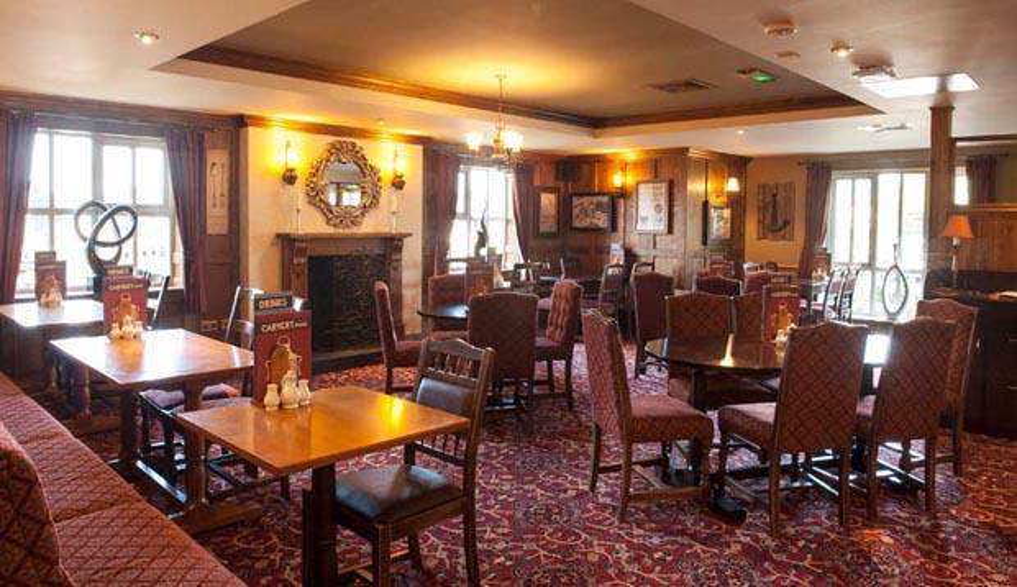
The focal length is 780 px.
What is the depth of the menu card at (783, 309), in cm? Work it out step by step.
Edge pixels: (773, 284), (773, 340)
Real size ≈ 31.9 cm
Apparent size = 340 − 284 = 56 px
Depth = focal length × real size / apparent size = 780 × 31.9 / 56 = 444.3 cm
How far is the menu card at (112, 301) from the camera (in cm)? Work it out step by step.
Edge pixels: (109, 275), (109, 331)
Real size ≈ 31.1 cm
Apparent size = 331 − 275 = 56 px
Depth = focal length × real size / apparent size = 780 × 31.1 / 56 = 433.2 cm
